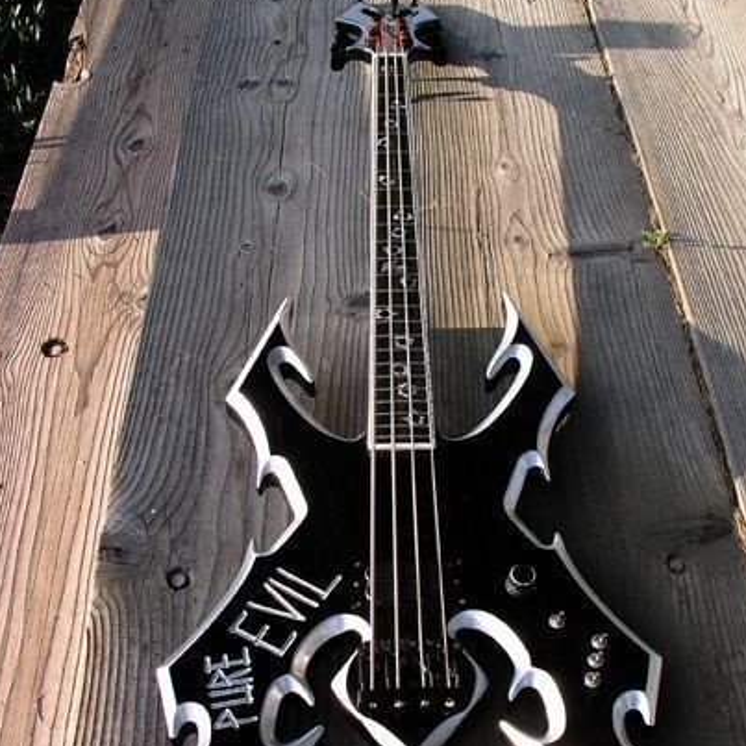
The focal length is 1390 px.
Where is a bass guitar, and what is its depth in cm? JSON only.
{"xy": [410, 572], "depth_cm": 125.8}
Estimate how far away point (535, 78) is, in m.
1.737
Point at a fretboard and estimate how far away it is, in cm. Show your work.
Pixel: (395, 274)
Edge pixels: (387, 56), (402, 448)
Span in pixels = √((402 - 387)² + (448 - 56)²) = 392 px
Physical span ≈ 40.8 cm
Depth = focal length · physical span / span in pixels = 1390 · 40.8 / 392 = 144.7 cm
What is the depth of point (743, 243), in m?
1.572
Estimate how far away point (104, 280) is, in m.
1.615
